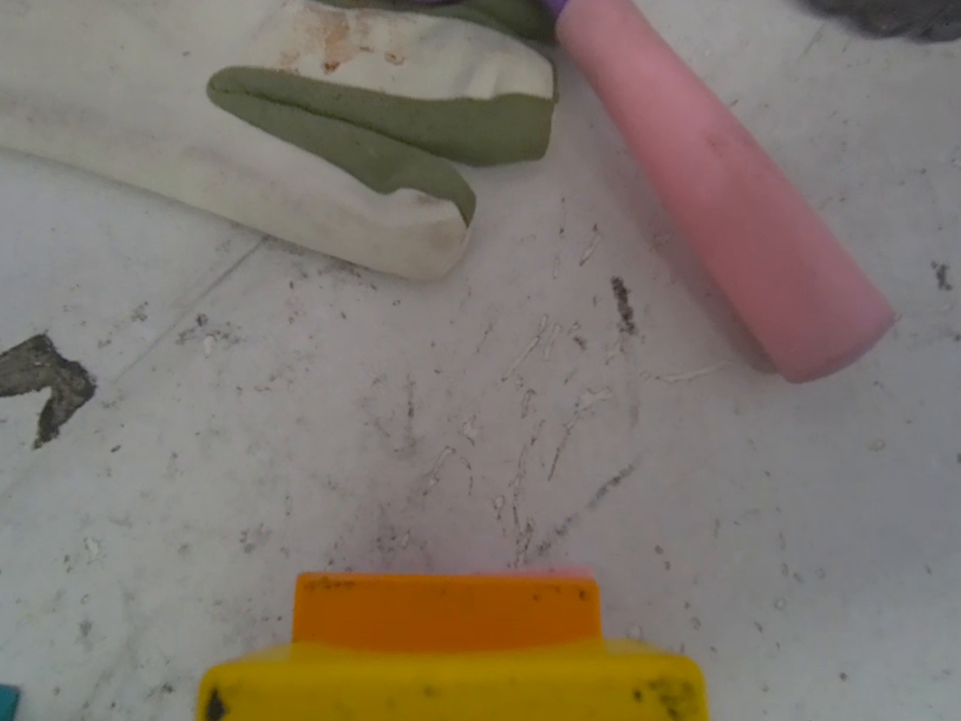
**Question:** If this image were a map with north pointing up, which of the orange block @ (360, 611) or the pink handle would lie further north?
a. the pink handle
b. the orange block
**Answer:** a

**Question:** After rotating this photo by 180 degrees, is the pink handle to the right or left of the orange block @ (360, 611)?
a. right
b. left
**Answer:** b

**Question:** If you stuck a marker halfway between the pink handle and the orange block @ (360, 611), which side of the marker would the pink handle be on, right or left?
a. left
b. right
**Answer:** b

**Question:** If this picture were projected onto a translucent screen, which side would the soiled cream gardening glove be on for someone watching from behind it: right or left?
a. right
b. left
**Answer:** a

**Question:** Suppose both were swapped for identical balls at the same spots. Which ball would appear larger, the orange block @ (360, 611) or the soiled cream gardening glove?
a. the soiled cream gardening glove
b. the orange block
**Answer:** b

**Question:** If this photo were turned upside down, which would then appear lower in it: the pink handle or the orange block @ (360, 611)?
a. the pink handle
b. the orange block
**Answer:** a

